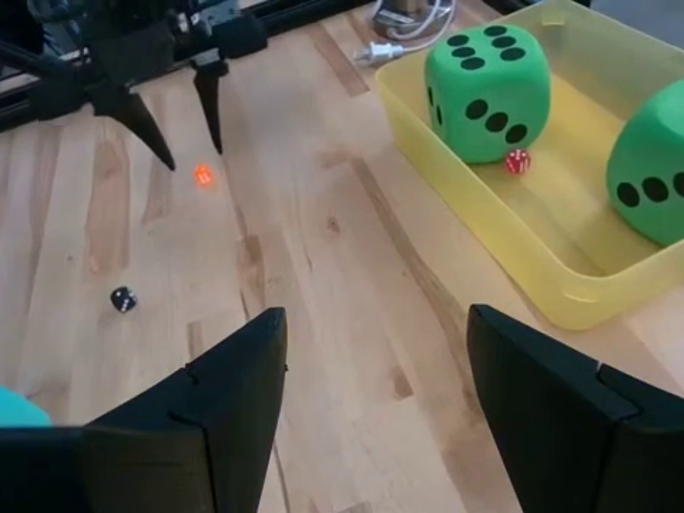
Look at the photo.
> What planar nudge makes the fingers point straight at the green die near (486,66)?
Right by 8.8cm, up by 6.5cm
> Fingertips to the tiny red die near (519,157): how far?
29.9cm
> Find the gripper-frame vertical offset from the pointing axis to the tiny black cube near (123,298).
Down by 9.9cm
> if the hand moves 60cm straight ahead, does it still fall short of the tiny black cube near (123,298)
No
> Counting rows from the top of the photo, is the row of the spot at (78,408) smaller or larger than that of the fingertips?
Larger
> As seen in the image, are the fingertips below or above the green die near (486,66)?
Below
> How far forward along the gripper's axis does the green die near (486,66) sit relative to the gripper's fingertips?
25.4cm
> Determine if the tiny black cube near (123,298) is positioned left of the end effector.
Yes
